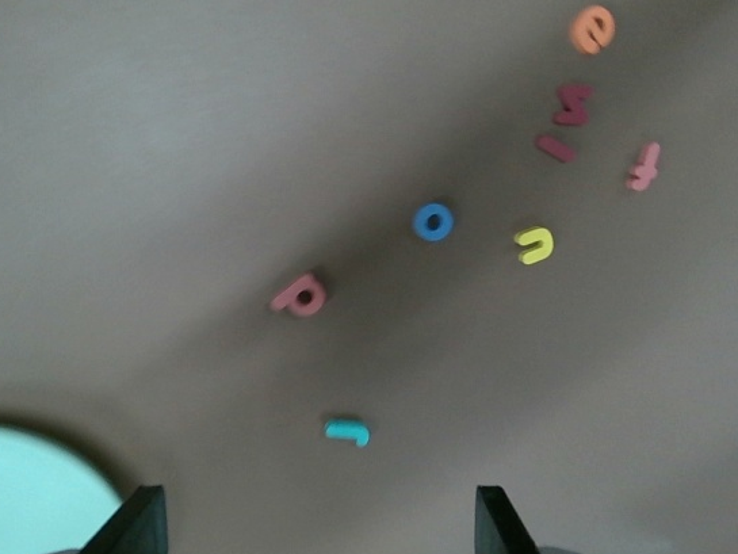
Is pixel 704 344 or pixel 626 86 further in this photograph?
pixel 704 344

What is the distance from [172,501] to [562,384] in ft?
1.020

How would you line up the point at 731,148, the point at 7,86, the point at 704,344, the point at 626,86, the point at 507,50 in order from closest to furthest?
the point at 7,86
the point at 507,50
the point at 626,86
the point at 731,148
the point at 704,344

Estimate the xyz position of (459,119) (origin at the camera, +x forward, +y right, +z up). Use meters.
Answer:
(0.347, 0.059, 0.102)

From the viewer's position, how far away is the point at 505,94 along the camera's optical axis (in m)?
0.349

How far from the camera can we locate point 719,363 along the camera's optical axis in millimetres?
444

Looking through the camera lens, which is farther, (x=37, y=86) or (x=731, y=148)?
(x=731, y=148)

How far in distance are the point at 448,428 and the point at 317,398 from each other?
0.108m

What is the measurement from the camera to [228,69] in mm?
310

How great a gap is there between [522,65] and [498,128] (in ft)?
0.134

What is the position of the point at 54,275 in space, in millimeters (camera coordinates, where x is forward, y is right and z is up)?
(318, -195, 1)

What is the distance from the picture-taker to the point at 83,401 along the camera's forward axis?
34.0 cm

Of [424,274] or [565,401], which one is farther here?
[565,401]

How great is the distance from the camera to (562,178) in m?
0.372

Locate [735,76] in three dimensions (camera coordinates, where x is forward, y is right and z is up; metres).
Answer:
(0.380, 0.258, 0.141)

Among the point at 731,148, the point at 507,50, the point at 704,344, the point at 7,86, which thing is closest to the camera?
the point at 7,86

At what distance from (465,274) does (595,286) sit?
0.106 metres

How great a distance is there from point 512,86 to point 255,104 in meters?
0.166

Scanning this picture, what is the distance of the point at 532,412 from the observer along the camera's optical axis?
418mm

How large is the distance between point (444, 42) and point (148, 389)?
0.297 meters

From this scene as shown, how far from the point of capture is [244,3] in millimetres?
304

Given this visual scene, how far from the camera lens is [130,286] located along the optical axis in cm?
32.9

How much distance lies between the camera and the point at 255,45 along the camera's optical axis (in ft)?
1.018
